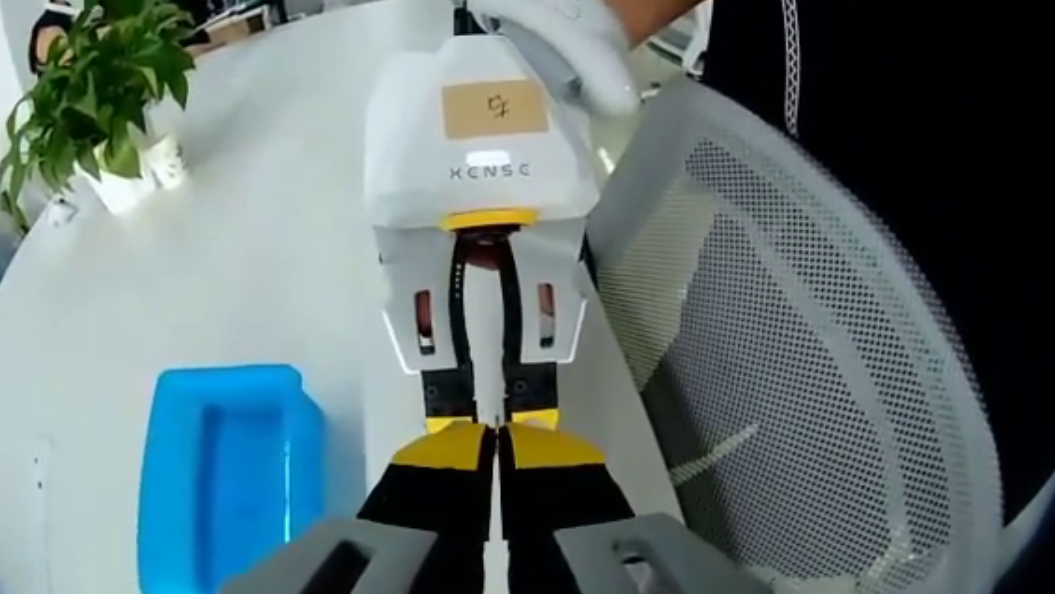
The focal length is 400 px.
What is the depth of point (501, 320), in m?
0.28
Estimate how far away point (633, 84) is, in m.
0.09
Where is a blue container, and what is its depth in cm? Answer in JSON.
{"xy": [234, 436], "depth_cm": 21.1}
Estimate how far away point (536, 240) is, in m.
0.16
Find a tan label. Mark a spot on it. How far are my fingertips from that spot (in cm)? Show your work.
Where the fingertips would meet: at (504, 431), depth ~ 11.6 cm
Tan label: at (505, 105), depth ~ 9.0 cm
Forward = object depth - fingertip depth = 9.0 - 11.6 = -2.6 cm
Right of the fingertips ~ -0.1 cm
Down from the fingertips ~ -9.2 cm
Total distance = sqrt(forward**2 + right**2 + down**2) = sqrt((-2.6)**2 + (-0.1)**2 + (-9.2)**2) = 9.6 cm
